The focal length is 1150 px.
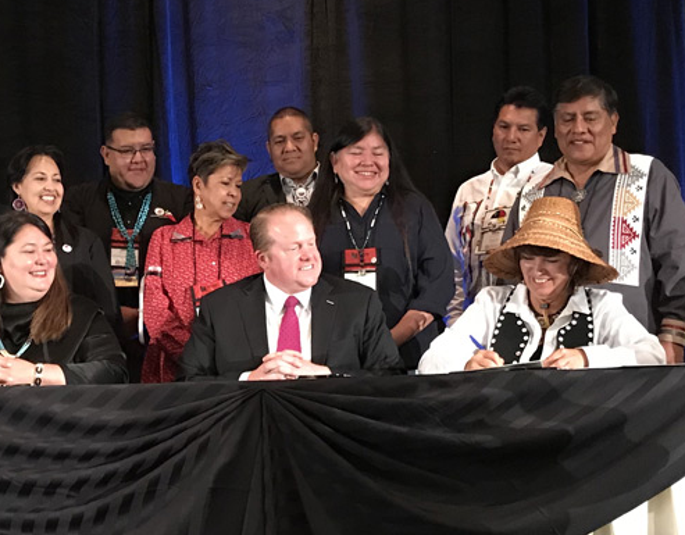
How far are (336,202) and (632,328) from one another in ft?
4.06

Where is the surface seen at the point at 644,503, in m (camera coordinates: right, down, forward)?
(0.65, 0.51, 2.49)

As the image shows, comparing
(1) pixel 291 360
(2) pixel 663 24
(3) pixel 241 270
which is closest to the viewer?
(1) pixel 291 360

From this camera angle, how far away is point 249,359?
320 cm

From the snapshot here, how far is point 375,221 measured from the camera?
3.90 metres

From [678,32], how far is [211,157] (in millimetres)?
2344

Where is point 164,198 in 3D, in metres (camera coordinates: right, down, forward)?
(-0.68, -0.27, 4.38)

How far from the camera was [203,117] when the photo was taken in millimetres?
5430

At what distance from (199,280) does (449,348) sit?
95cm

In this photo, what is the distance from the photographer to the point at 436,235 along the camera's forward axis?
393cm

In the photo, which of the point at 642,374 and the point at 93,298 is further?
the point at 93,298

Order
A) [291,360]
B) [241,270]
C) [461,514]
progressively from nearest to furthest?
[461,514] → [291,360] → [241,270]

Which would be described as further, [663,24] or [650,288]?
[663,24]

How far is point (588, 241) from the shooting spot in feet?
12.8

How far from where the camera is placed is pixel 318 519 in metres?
2.49

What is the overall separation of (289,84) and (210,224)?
5.81 ft

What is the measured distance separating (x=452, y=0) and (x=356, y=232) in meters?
1.69

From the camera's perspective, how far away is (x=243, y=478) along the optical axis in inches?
99.3

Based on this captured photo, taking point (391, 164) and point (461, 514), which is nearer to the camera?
point (461, 514)

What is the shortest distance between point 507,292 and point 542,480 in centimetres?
86

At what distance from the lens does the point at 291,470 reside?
99.2 inches

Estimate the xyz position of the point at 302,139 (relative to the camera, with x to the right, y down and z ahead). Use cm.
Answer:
(-15, -48, 428)

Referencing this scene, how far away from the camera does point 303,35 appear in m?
5.38
